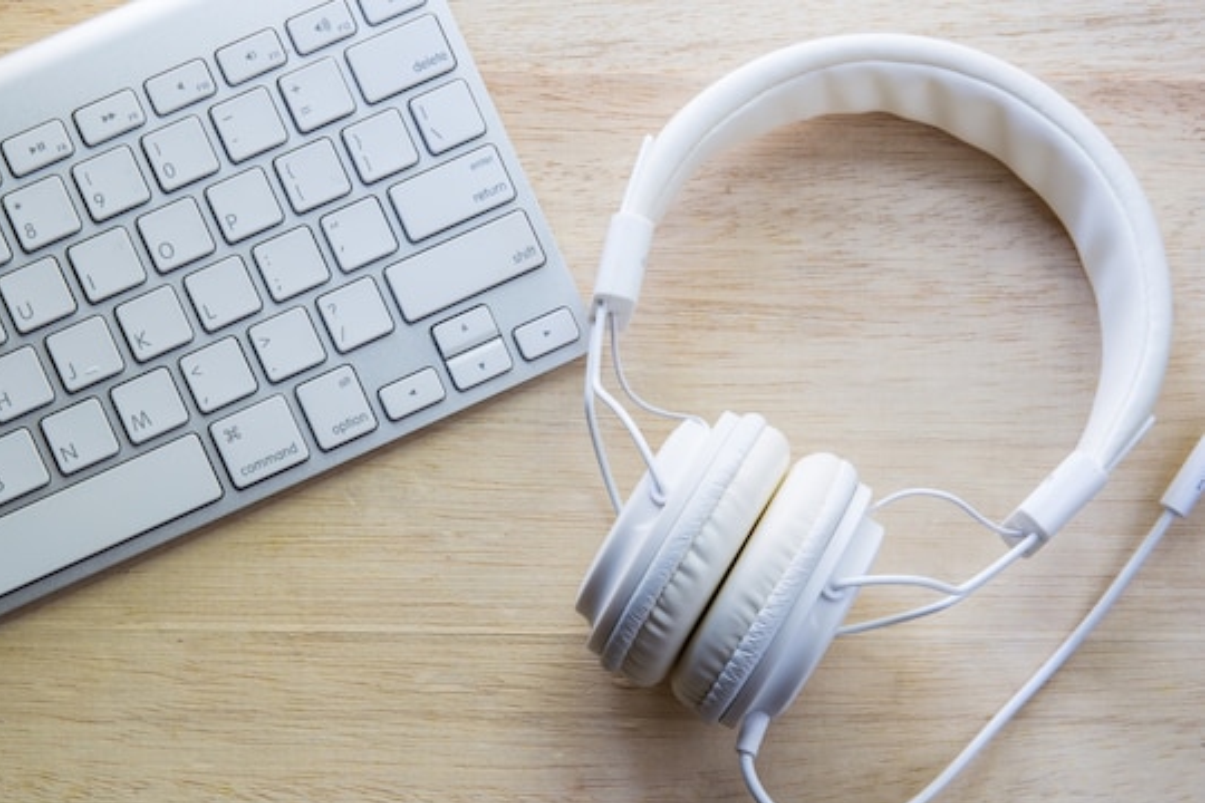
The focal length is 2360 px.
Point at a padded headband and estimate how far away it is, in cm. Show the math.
Location: (982, 126)
Endpoints: (715, 85), (1170, 322)
Apparent size = √((1170 - 715)² + (322 - 85)²) = 513 px
Actual size ≈ 12.6 cm
Depth = focal length × actual size / apparent size = 2360 × 12.6 / 513 = 58.0 cm
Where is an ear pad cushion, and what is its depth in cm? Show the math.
Location: (764, 583)
Endpoints: (692, 708), (837, 458)
Apparent size = √((837 - 692)² + (708 - 458)²) = 289 px
Actual size ≈ 6.7 cm
Depth = focal length × actual size / apparent size = 2360 × 6.7 / 289 = 54.7 cm
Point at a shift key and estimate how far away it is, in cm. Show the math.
Location: (465, 266)
Endpoints: (396, 297), (534, 235)
Apparent size = √((534 - 396)² + (297 - 235)²) = 151 px
Actual size ≈ 3.8 cm
Depth = focal length × actual size / apparent size = 2360 × 3.8 / 151 = 59.4 cm
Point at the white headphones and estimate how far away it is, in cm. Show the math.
Location: (811, 525)
Endpoints: (677, 692), (1025, 76)
Apparent size = √((1025 - 677)² + (692 - 76)²) = 708 px
Actual size ≈ 16.8 cm
Depth = focal length × actual size / apparent size = 2360 × 16.8 / 708 = 56.0 cm
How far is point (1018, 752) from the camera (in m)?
0.603
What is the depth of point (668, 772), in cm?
60.3
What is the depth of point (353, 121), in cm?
59.8
